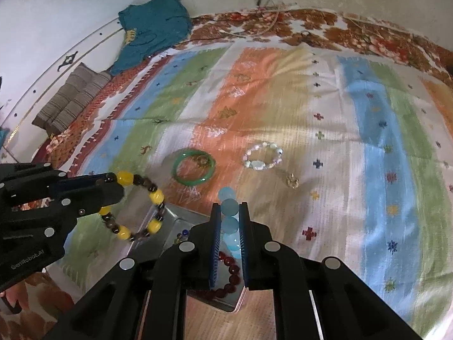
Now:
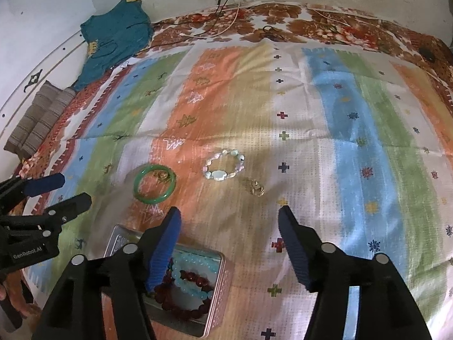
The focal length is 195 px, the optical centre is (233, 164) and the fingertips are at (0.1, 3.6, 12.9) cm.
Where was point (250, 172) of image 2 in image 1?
[286, 165]
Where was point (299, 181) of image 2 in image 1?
[331, 178]
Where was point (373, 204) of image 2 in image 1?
[394, 206]
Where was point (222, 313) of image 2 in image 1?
[248, 296]
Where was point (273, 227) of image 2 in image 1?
[304, 217]
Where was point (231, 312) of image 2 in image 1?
[257, 294]
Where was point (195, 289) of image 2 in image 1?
[223, 268]
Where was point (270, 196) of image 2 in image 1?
[304, 189]
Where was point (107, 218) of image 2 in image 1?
[141, 196]
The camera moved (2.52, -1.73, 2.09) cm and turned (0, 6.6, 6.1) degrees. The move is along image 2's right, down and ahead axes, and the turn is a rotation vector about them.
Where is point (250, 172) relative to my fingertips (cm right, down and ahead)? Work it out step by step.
In image 1: (286, 165)
Lens distortion: too large to triangulate
Depth ≈ 29.3 cm
Right of the camera = (x - centre x) · depth / focal length = (250 - 233) · 29.3 / 195 = 2.6 cm
Down from the camera = (y - centre y) · depth / focal length = (172 - 164) · 29.3 / 195 = 1.2 cm
Offset = (right, down, depth) - fingertips = (2.6, 1.2, 29.3) - (0.1, 3.6, 12.9) = (2.5, -2.4, 16.4) cm
Is that point where the fingertips would close? no
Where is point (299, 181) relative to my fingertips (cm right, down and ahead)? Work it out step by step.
In image 1: (331, 178)
Lens distortion: large, but it has little effect on this depth
Without the rotation = (331, 178) rotated by (0, -6.6, -6.1) degrees = (305, 168)
Disparity in y = 168 - 181 = -13 px
Pixels from centre = 168 - 164 = 4 px
Depth = (focal length · move down - pixels from centre · move ahead) / disparity = (195 · (-1.73) - 4 · 2.09) / (-13) = (-337.35 - 8.36) / (-13) = -345.71 / (-13) = 26.6 cm
Right of the camera ≈ 9.5 cm
Down from the camera ≈ 2.5 cm
Offset = (right, down, depth) - fingertips = (9.5, 2.5, 26.6) - (0.1, 3.6, 12.9) = (9.4, -1.1, 13.7) cm
Is that point where the fingertips would close? no
